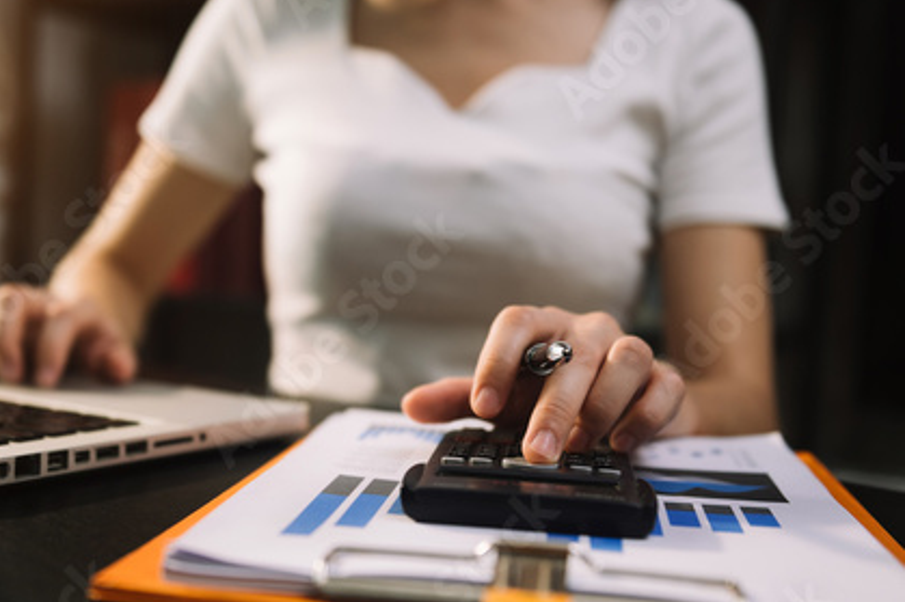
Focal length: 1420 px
Give me the depth of the black calculator seen at 528,488. [centimetres]
I'd say 56.1 cm.
Distance of the clipboard clip from the lens (centimetres)?
Approximately 49.3 cm.
Would point 508,503 be more than 80 cm from the camera in this shot?
no
Kindly provide the distance between the clipboard clip seen at 534,590 and point 33,359. [centimetres]
It's about 47.7 cm.
